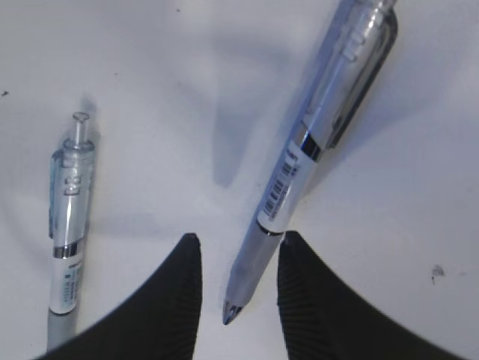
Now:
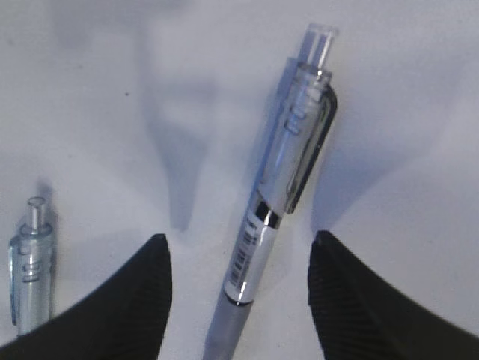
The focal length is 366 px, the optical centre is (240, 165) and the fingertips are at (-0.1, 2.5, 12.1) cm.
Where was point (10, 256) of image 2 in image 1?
[52, 171]
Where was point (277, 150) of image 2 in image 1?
[328, 78]
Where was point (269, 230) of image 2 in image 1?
[309, 162]
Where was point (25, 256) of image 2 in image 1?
[67, 169]
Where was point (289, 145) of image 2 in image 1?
[342, 73]
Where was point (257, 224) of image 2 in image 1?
[298, 155]
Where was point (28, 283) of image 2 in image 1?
[68, 197]
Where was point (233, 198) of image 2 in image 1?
[274, 128]
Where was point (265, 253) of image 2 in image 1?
[302, 184]
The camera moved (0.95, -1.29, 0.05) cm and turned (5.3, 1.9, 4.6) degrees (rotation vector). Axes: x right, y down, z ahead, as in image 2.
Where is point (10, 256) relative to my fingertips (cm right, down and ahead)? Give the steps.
In image 1: (52, 171)
Lens distortion: small
Without the rotation = (52, 171) rotated by (-5.3, -1.9, -4.6) degrees = (37, 221)
Parallax in y = 221 - 256 = -35 px
Pixels from centre = 221 - 165 = 56 px
Depth = (focal length * move down - pixels from centre * move ahead) / parallax = (366 * (-1.29) - 56 * 0.05) / (-35) = (-472.14 - 2.8) / (-35) = -474.94 / (-35) = 13.6 cm
Right of the camera = (x - centre x) * depth / focal length = (10 - 240) * 13.6 / 366 = -8.5 cm
Down from the camera = (y - centre y) * depth / focal length = (256 - 165) * 13.6 / 366 = 3.4 cm
Offset = (right, down, depth) - fingertips = (-8.5, 3.4, 13.6) - (-0.1, 2.5, 12.1) = (-8.4, 0.9, 1.5) cm
Would closing now pinch that exact spot? no
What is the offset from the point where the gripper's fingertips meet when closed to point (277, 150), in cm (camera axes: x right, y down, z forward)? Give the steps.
In image 1: (328, 78)
Lens distortion: small
Without the rotation = (328, 78) rotated by (-5.3, -1.9, -4.6) degrees = (308, 107)
Parallax in y = 107 - 150 = -43 px
Pixels from centre = 107 - 165 = -58 px
Depth = (focal length * move down - pixels from centre * move ahead) / parallax = (366 * (-1.29) - (-58) * 0.05) / (-43) = (-472.14 - (-2.9)) / (-43) = -469.24 / (-43) = 10.9 cm
Right of the camera = (x - centre x) * depth / focal length = (277 - 240) * 10.9 / 366 = 1.1 cm
Down from the camera = (y - centre y) * depth / focal length = (150 - 165) * 10.9 / 366 = -0.4 cm
Offset = (right, down, depth) - fingertips = (1.1, -0.4, 10.9) - (-0.1, 2.5, 12.1) = (1.2, -2.9, -1.2) cm
Would closing now pinch that exact spot? no
